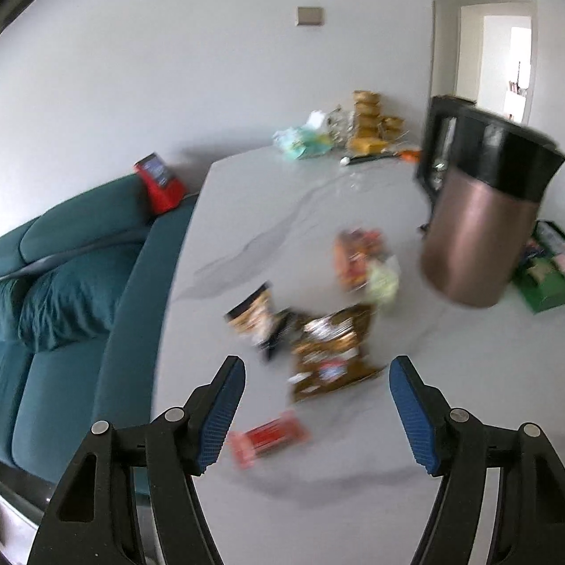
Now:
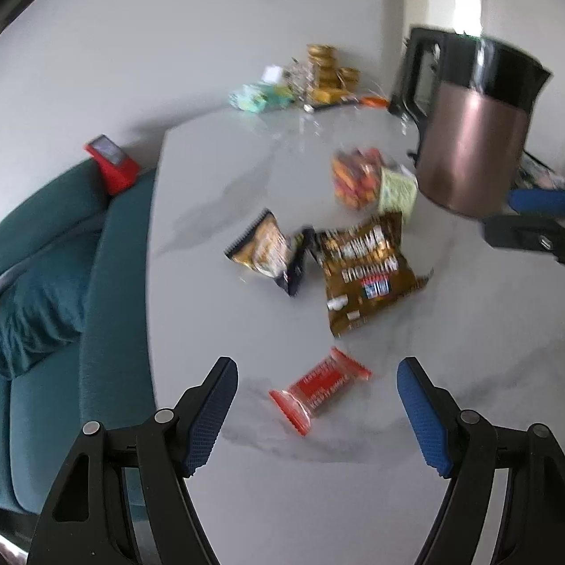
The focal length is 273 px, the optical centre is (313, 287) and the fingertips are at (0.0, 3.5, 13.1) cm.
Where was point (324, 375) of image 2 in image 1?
[270, 432]
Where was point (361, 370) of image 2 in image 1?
[302, 434]
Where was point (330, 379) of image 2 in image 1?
[273, 436]
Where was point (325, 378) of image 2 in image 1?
[270, 435]
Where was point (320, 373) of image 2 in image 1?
[267, 430]
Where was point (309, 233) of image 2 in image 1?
[290, 315]
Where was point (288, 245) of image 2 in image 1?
[273, 320]
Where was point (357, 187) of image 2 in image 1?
[349, 271]
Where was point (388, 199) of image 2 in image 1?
[372, 287]
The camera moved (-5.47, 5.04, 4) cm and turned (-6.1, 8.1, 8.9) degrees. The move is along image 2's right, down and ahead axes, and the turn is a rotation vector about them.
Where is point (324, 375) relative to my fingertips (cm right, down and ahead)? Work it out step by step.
Match in image 1: (270, 432)
Lens distortion: large, but it mostly cancels out here
With the camera's turn undone = (270, 432) rotated by (6.1, -8.1, -8.9) degrees = (253, 407)
Disparity in x = 253 − 324 = -71 px
Pixels from centre = 253 − 313 = -60 px
Depth = (focal length × move right − pixels from centre × move ahead) / disparity = (273 × (-5.47) − (-60) × 4) / (-71) = (-1493.31 − (-240)) / (-71) = -1253.31 / (-71) = 17.7 cm
Right of the camera ≈ 0.7 cm
Down from the camera ≈ 5.9 cm
Offset = (right, down, depth) − fingertips = (0.7, 5.9, 17.7) − (0.0, 3.5, 13.1) = (0.7, 2.4, 4.6) cm
Between the fingers? no
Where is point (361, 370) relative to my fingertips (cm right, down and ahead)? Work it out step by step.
Match in image 1: (302, 434)
Lens distortion: large, but it mostly cancels out here
With the camera's turn undone = (302, 434) rotated by (6.1, -8.1, -8.9) degrees = (284, 403)
Disparity in x = 284 − 361 = -77 px
Pixels from centre = 284 − 313 = -29 px
Depth = (focal length × move right − pixels from centre × move ahead) / disparity = (273 × (-5.47) − (-29) × 4) / (-77) = (-1493.31 − (-116)) / (-77) = -1377.31 / (-77) = 17.9 cm
Right of the camera ≈ 3.2 cm
Down from the camera ≈ 5.6 cm
Offset = (right, down, depth) − fingertips = (3.2, 5.6, 17.9) − (0.0, 3.5, 13.1) = (3.2, 2.1, 4.8) cm
Between the fingers? no
